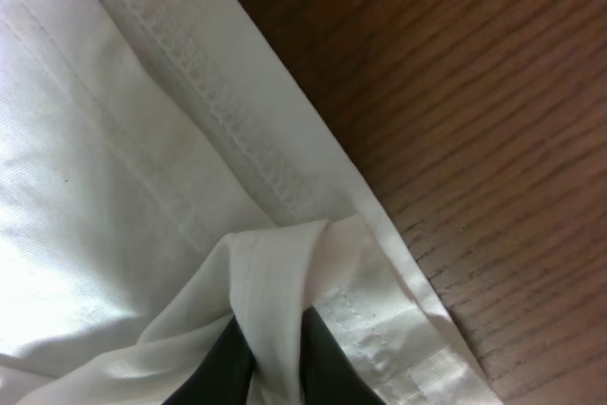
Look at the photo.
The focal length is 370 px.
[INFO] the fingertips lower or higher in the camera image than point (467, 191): lower
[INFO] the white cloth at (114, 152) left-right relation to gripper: left
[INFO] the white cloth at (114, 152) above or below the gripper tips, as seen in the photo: above
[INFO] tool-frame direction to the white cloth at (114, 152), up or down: up
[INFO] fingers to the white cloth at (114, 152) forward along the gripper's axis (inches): 0.4
